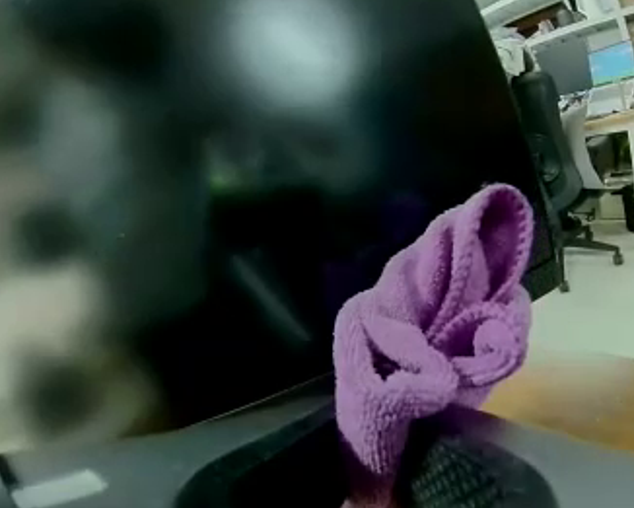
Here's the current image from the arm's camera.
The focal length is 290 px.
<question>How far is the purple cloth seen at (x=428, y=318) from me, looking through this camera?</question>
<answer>90 mm</answer>
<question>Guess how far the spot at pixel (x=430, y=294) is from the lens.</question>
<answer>90 mm</answer>
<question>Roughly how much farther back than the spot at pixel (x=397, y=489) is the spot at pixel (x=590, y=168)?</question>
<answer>773 mm</answer>
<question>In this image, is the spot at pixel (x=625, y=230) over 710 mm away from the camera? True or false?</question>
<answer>true</answer>
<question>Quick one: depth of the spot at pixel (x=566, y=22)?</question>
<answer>1298 mm</answer>
